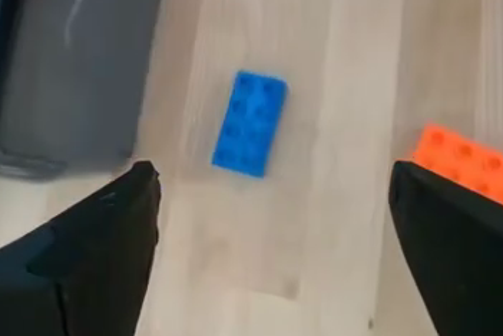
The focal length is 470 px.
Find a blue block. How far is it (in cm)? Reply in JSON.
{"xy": [260, 91], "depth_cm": 29.5}
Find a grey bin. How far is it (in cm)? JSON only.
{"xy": [26, 114], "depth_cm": 35.3}
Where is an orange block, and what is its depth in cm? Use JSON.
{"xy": [489, 171], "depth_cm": 25.5}
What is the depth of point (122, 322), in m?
0.082
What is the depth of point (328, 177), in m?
0.295
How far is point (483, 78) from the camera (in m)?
0.283
